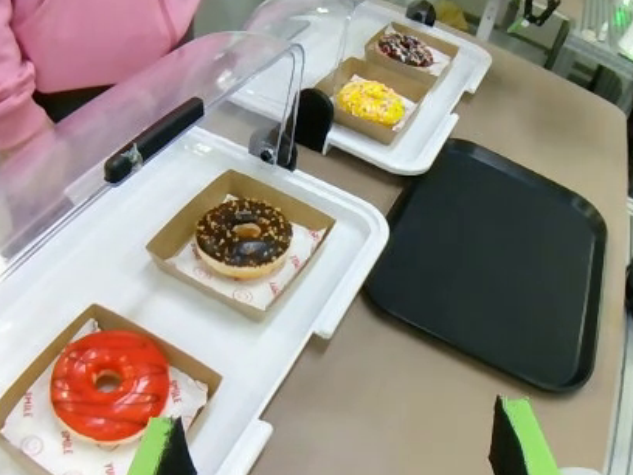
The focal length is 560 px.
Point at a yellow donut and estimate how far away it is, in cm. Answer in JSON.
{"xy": [368, 100], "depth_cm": 73.7}
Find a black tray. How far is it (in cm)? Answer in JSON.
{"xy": [489, 266], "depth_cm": 61.4}
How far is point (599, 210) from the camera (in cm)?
73.1
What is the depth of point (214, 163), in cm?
63.6
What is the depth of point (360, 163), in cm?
69.5
